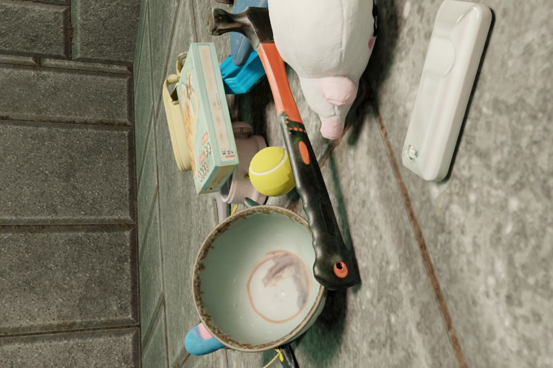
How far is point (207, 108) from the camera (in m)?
0.76
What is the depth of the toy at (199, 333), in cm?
71.2
